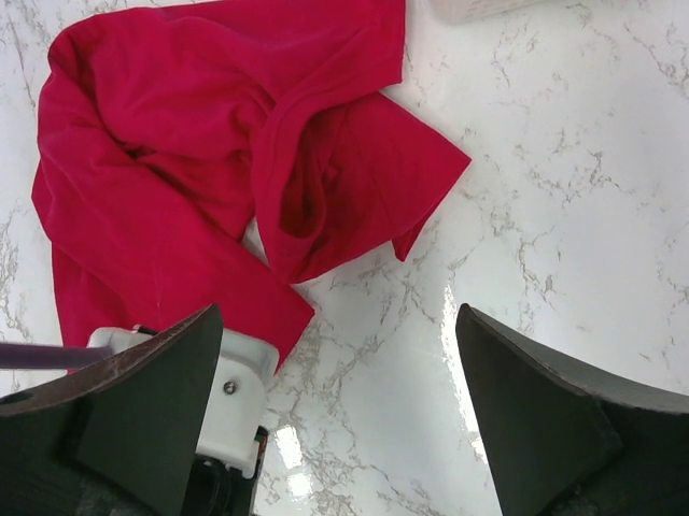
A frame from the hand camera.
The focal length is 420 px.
Q: Robot, how far are your fingertips from the red cloth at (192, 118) (mm)? Number only.
A: 219
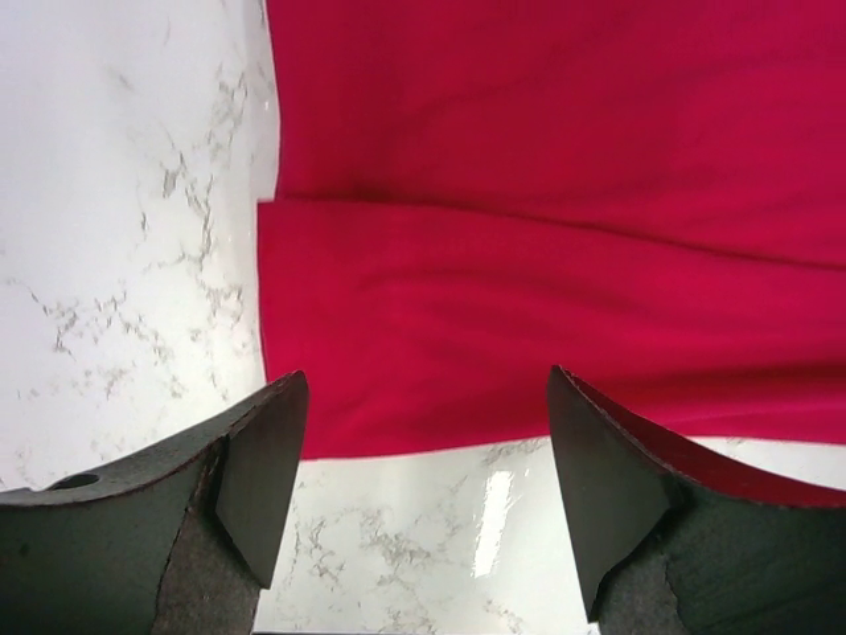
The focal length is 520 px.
Q: Robot, how far are your fingertips from the red cloth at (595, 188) (mm)? Number only.
A: 126
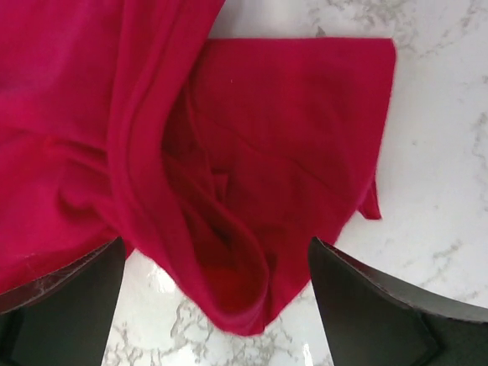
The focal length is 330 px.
Q: Robot, how far are your fingertips from the red cloth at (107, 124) (mm)? Number only.
A: 88
